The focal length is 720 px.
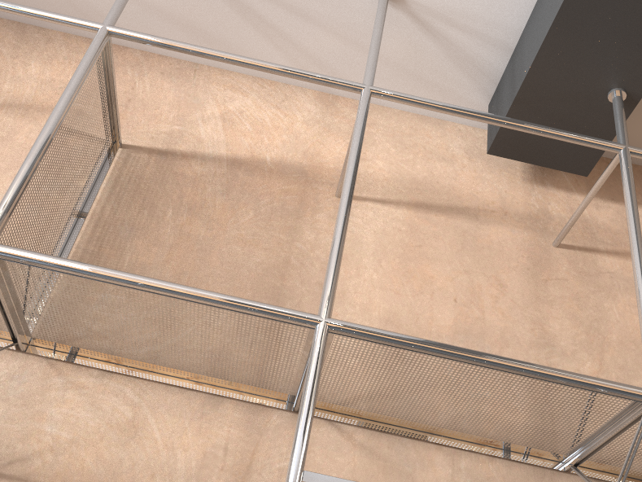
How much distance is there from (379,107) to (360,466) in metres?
1.01

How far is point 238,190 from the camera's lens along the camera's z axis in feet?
5.82

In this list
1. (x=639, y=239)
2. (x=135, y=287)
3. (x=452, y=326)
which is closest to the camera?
(x=135, y=287)

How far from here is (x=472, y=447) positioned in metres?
1.48

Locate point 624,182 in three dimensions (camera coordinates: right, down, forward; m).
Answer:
(0.62, -0.12, 1.47)

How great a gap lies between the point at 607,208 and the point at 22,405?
4.91 ft

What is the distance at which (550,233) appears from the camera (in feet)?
6.06

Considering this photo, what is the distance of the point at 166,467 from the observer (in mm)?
1375

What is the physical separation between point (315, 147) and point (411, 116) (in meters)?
0.31

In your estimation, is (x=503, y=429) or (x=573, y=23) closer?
(x=503, y=429)

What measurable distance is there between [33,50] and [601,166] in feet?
5.25

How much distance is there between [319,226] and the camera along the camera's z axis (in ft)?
5.74

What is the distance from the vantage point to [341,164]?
73.9 inches

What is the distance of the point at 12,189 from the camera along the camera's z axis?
1.23 metres

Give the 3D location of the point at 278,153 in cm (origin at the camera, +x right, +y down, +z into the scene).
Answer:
(-11, -23, 187)

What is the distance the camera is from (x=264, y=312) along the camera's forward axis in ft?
3.84

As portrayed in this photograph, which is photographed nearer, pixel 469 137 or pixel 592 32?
pixel 592 32

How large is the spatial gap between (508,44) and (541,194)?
1.34 ft

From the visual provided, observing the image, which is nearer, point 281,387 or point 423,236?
point 281,387

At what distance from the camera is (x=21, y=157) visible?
1.73m

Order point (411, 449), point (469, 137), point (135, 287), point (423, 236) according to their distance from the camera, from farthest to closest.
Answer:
1. point (469, 137)
2. point (423, 236)
3. point (411, 449)
4. point (135, 287)

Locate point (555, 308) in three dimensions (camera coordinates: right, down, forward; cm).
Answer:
(56, 16, 172)

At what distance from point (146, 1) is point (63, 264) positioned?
3.18ft
